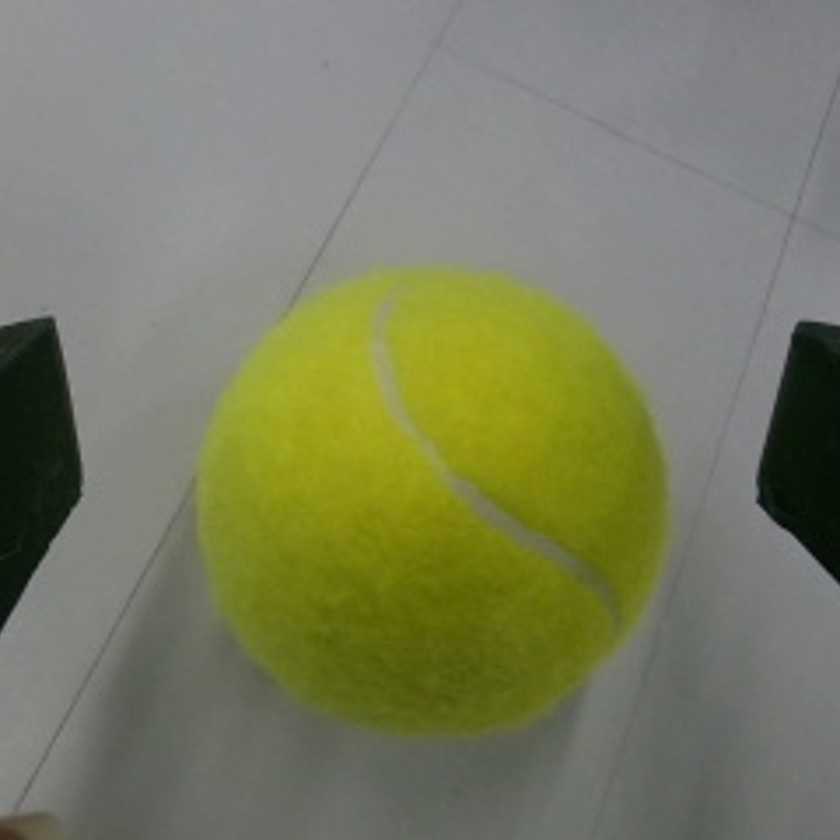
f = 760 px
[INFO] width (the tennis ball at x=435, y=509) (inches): 2.4
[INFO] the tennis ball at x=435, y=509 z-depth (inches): 3.2
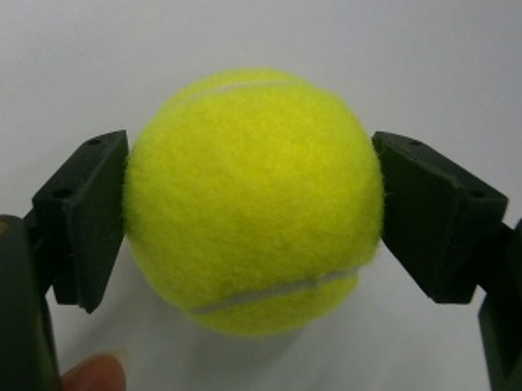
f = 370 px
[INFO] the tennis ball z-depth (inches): 3.1
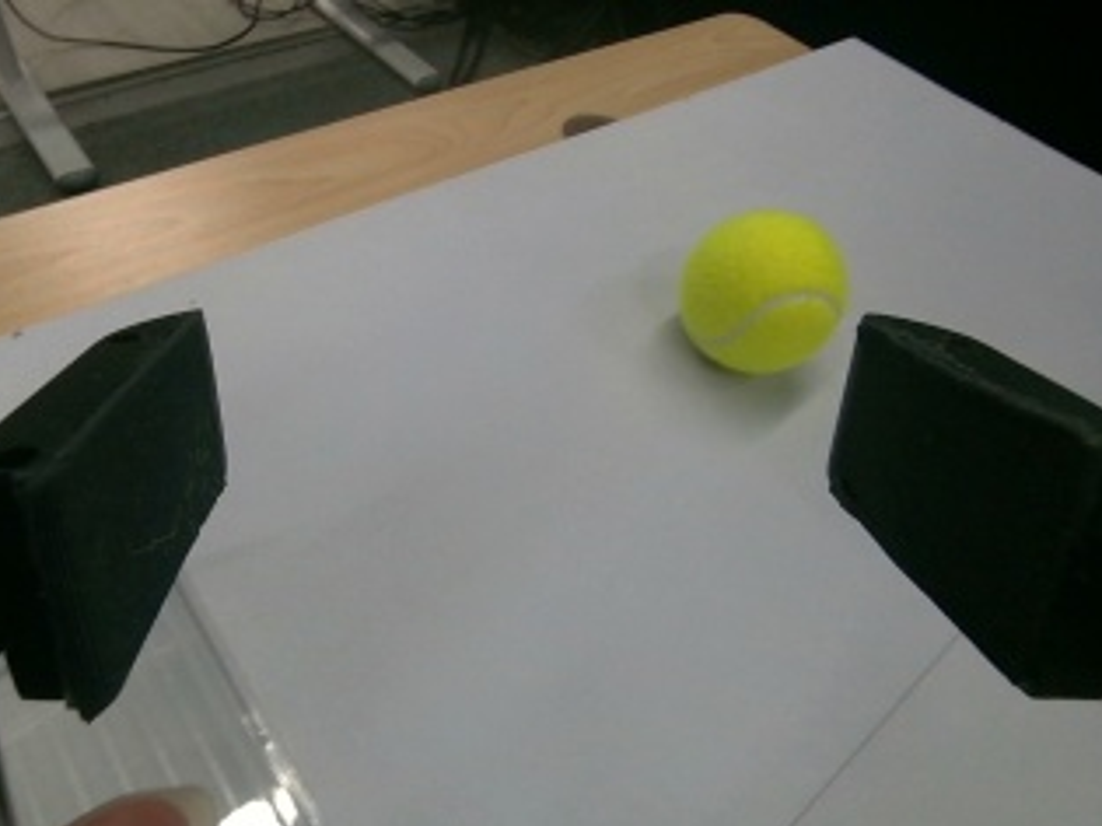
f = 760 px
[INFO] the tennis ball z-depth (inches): 11.3
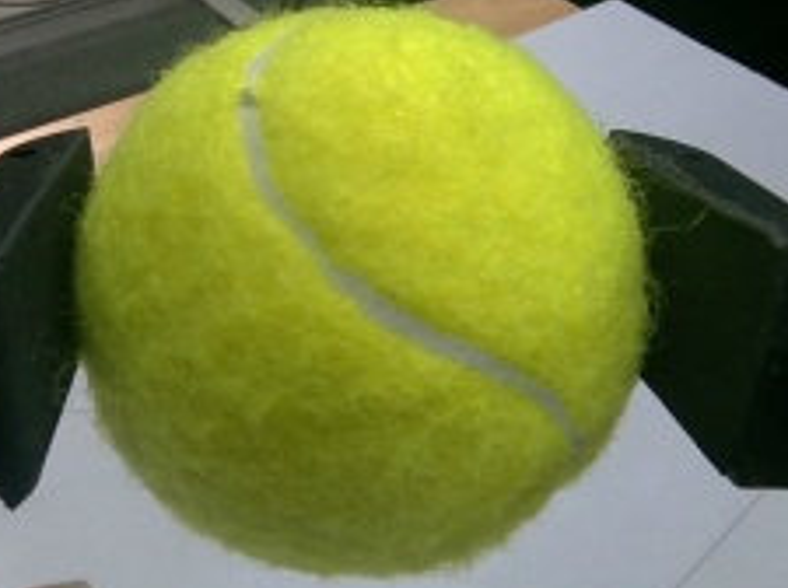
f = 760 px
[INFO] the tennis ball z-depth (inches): 2.9
